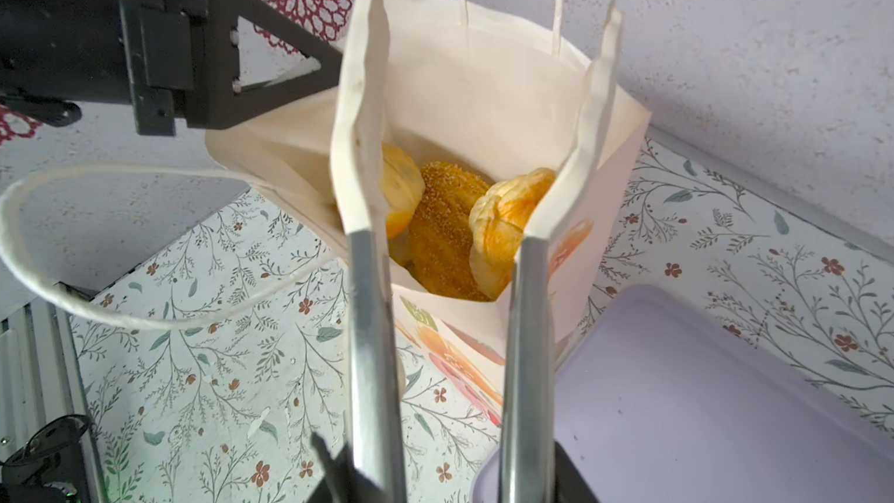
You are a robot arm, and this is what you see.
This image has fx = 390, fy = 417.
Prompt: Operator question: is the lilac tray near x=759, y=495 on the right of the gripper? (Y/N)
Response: Y

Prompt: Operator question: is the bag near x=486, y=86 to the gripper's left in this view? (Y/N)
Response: N

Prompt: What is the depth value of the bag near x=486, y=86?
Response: 26.8 cm

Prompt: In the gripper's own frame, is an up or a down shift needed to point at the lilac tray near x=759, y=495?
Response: down

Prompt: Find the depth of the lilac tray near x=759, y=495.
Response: 30.1 cm

